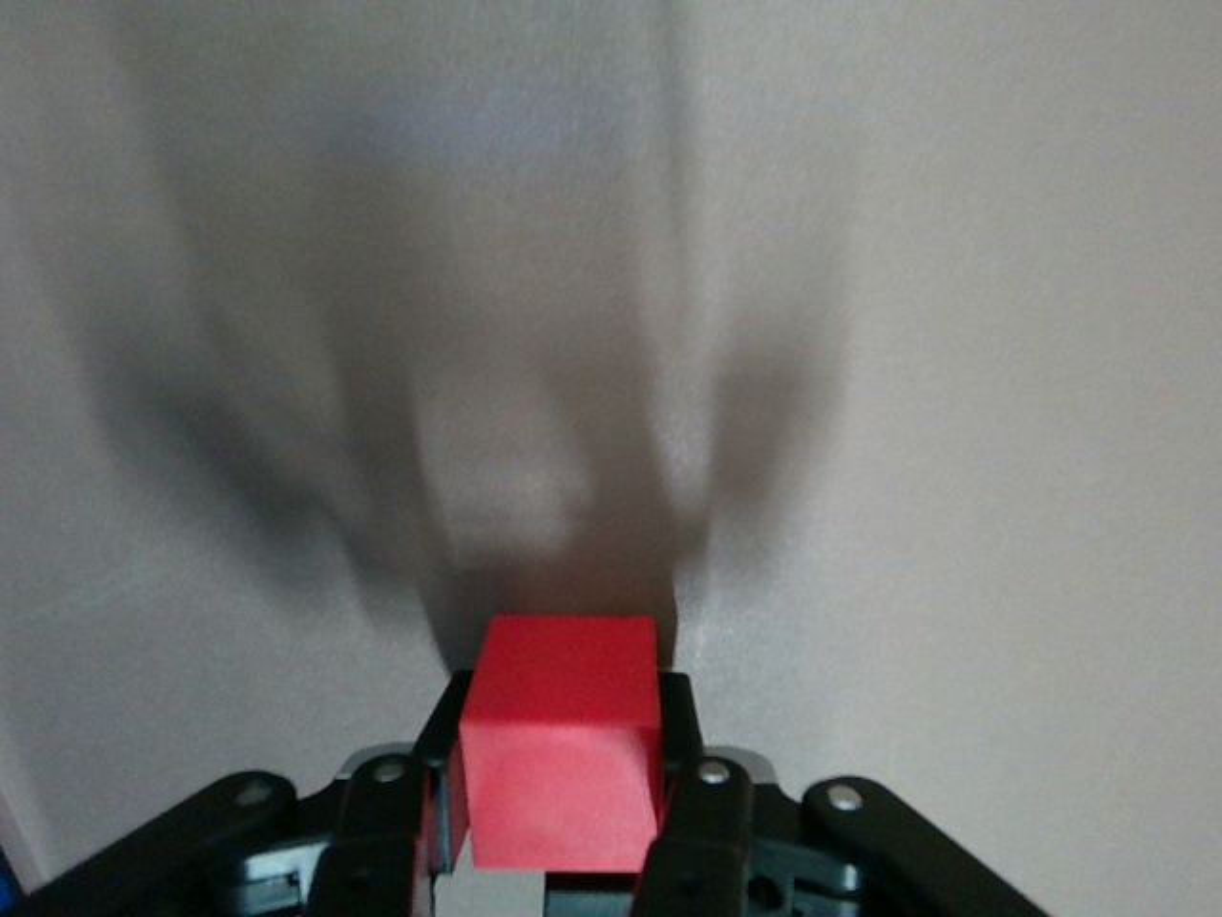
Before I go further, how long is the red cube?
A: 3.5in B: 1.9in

B

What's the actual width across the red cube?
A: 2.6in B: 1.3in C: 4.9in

B

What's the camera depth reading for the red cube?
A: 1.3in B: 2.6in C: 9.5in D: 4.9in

D

